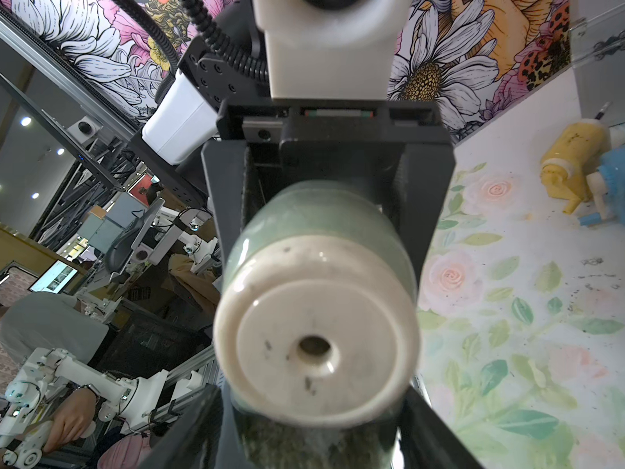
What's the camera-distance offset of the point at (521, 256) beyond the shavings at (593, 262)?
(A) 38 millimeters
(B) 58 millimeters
B

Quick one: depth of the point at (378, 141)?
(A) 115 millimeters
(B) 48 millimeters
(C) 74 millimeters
A

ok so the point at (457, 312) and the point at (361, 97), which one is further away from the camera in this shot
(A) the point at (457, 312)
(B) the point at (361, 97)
A

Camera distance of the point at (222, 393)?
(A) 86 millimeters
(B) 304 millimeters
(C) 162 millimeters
A

